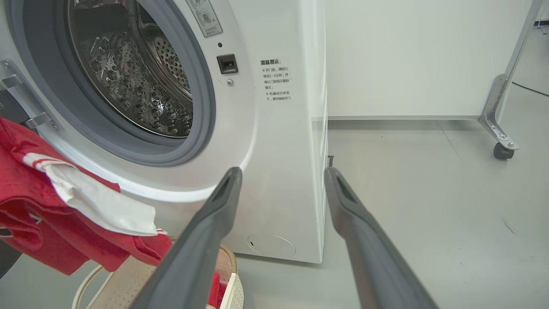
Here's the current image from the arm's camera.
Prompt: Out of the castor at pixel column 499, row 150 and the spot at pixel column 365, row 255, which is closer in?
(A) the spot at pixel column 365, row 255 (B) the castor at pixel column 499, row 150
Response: (A) the spot at pixel column 365, row 255

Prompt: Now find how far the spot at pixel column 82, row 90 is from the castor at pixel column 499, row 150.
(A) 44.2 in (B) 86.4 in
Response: (A) 44.2 in

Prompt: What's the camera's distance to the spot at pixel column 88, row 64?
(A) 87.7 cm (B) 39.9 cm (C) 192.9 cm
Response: (B) 39.9 cm

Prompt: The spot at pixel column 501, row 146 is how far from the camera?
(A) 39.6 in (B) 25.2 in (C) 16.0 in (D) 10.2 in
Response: (B) 25.2 in

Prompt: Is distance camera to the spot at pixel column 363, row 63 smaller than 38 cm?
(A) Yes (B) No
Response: (B) No

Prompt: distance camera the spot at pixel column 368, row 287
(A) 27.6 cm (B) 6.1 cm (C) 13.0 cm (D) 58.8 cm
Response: (B) 6.1 cm

